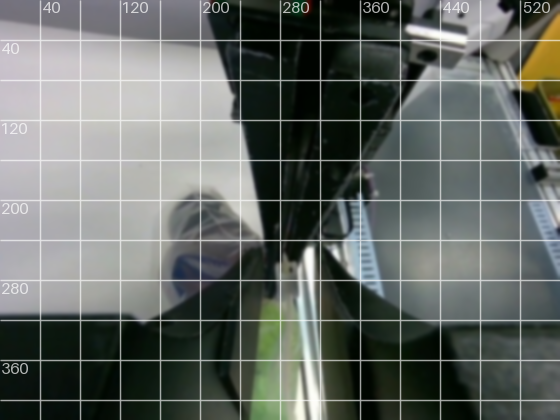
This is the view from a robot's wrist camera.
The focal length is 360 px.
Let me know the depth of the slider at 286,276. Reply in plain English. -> The z-distance from the camera to the slider at 286,276 is 16.1 cm.
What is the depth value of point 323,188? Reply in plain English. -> From the lens, point 323,188 is about 13.9 cm away.
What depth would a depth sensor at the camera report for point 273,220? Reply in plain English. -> The camera depth at point 273,220 is 15.1 cm.
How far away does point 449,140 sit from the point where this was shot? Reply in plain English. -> Point 449,140 sits 67.0 cm from the camera.
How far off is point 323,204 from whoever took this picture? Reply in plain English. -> The picture puts point 323,204 at a depth of 14.3 cm.
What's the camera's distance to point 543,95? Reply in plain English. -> In this image, the depth of point 543,95 is roughly 120.7 cm.
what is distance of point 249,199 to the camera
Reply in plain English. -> Seen from the camera, point 249,199 lies at a depth of 50.8 cm.
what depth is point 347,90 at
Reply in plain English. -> The camera depth at point 347,90 is 10.6 cm.
